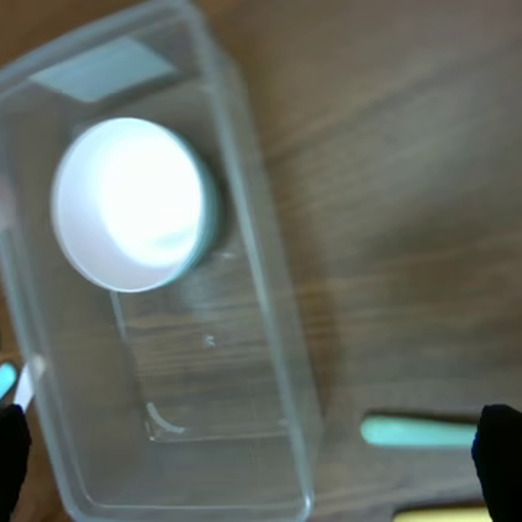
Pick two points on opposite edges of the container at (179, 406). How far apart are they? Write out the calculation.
Physical span ≈ 20.1 cm
Edges: (11, 313), (280, 247)
Span in the image = √((280 - 11)² + (313 - 247)²) = 277 px
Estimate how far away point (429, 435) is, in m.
0.337
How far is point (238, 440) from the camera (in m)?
0.393
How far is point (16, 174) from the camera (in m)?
0.343
